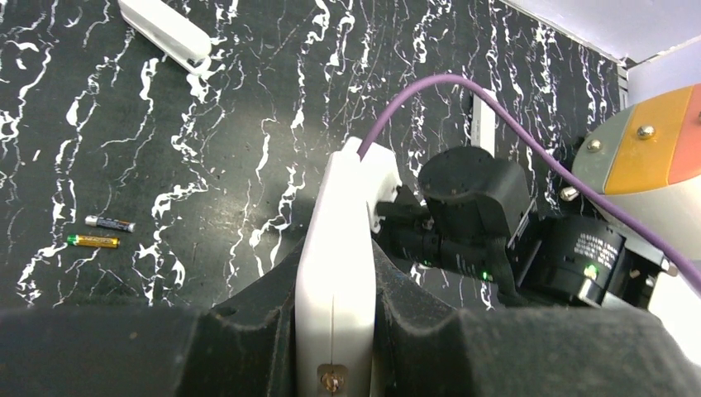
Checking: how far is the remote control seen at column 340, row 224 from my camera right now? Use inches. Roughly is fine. ~4 inches
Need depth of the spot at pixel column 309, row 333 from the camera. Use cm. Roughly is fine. ~8 centimeters
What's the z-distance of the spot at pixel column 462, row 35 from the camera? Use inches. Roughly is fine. ~24 inches
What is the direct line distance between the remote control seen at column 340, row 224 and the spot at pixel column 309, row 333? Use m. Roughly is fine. ~0.03 meters
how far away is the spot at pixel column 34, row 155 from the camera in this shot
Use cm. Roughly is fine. ~34 centimeters
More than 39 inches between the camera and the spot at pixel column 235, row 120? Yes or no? no
